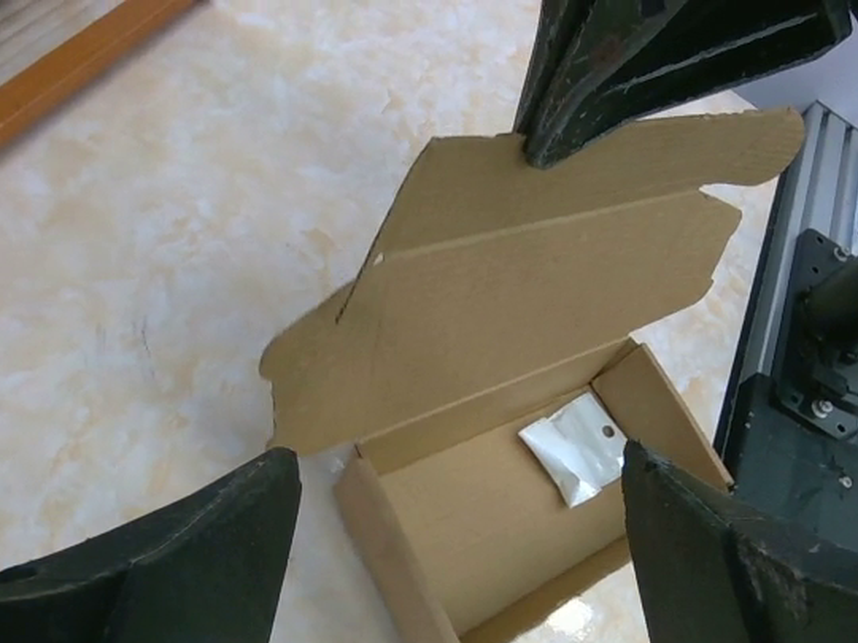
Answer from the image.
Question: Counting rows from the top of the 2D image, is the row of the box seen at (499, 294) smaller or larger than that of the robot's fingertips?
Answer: The row number is smaller for the box seen at (499, 294).

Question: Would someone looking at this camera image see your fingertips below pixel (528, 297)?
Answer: Yes.

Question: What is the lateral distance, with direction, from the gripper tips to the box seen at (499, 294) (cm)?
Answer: 1.6 cm right, approximately.

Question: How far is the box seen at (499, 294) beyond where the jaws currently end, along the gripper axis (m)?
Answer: Approx. 0.096 m.

